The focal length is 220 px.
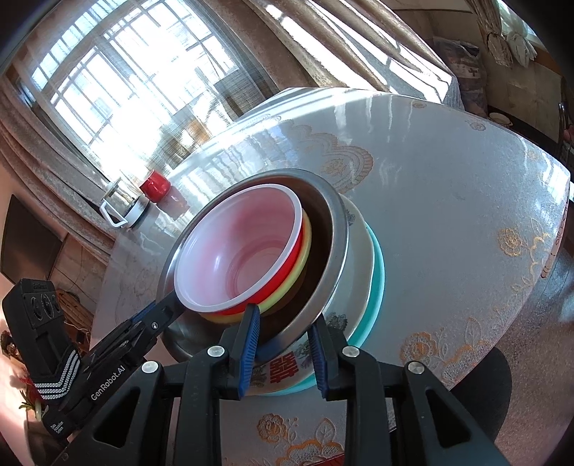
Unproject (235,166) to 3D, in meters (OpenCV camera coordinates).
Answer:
(-0.101, -0.179, 0.442)

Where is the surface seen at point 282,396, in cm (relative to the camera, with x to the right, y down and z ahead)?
(0.0, 11.4, 14.5)

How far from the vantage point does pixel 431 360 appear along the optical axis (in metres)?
0.109

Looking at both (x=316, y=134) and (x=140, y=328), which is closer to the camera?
(x=140, y=328)

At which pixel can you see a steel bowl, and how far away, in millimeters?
(334, 251), 115 millimeters

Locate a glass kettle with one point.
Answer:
(120, 206)

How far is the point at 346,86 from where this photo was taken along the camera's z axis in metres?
0.703

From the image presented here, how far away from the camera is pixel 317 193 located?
0.149m

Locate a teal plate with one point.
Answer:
(377,280)

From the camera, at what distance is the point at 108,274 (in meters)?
0.568

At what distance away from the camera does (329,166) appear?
0.277m

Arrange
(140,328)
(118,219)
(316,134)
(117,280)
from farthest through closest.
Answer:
(118,219) → (117,280) → (316,134) → (140,328)

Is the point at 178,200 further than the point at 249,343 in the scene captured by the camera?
Yes

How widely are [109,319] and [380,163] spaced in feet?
2.023

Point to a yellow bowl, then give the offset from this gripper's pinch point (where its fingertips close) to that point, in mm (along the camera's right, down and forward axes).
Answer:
[303, 258], offset (12, -31, 2)

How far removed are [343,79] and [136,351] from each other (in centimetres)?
103.0

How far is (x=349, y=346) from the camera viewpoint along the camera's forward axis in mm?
79

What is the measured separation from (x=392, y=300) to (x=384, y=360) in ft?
0.150

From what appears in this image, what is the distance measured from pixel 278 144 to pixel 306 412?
16.76 inches

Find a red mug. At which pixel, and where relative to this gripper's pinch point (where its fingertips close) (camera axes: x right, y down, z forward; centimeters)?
(155, 185), offset (-39.7, -23.9, 45.6)

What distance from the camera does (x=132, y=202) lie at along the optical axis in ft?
2.092

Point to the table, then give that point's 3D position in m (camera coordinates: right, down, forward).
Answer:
(448, 215), at (0.150, -0.031, 0.155)

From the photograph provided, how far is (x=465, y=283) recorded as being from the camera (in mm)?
121
